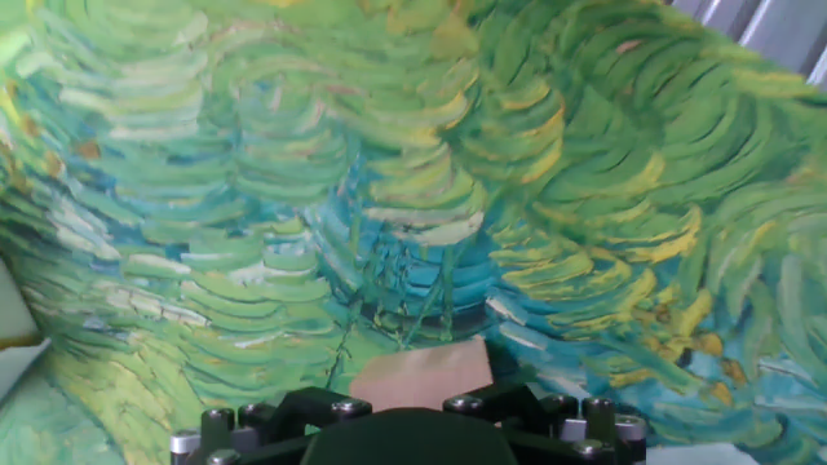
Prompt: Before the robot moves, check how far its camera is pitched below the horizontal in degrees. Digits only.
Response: 85

